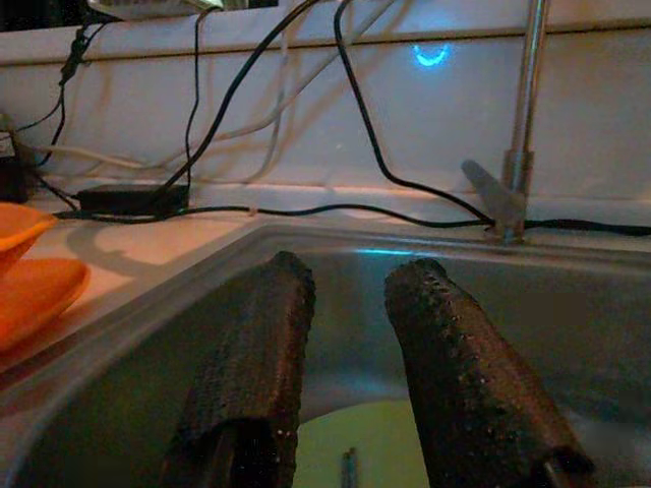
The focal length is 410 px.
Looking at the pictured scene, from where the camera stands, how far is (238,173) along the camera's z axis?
531mm

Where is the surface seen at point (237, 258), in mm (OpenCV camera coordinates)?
(-83, 16, 382)

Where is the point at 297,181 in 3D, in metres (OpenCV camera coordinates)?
(-0.035, -0.076, 0.511)

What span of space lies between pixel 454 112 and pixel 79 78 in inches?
19.67

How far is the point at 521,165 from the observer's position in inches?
15.08

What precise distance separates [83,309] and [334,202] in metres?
0.295

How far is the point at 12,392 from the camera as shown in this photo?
0.200m

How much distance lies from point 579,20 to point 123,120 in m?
0.540

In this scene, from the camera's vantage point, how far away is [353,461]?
0.348m

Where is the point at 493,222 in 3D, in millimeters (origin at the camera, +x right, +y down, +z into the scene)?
(177, -21, 427)

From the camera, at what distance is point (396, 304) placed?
0.308 feet

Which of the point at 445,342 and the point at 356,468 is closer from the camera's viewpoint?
the point at 445,342

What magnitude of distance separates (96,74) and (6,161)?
7.35 inches

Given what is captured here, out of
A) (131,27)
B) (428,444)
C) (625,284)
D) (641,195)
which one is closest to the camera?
(428,444)

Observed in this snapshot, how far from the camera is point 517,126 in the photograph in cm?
38.0

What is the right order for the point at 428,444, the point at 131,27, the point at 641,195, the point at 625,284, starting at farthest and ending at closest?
the point at 131,27
the point at 641,195
the point at 625,284
the point at 428,444

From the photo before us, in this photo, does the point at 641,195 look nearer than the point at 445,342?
No

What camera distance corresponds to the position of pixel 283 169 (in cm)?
51.0

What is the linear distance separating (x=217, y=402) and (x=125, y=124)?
0.586m

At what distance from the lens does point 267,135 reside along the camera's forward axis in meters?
0.497

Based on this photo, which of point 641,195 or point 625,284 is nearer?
point 625,284

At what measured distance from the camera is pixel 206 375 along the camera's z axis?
0.208ft

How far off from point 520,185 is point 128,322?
356 mm
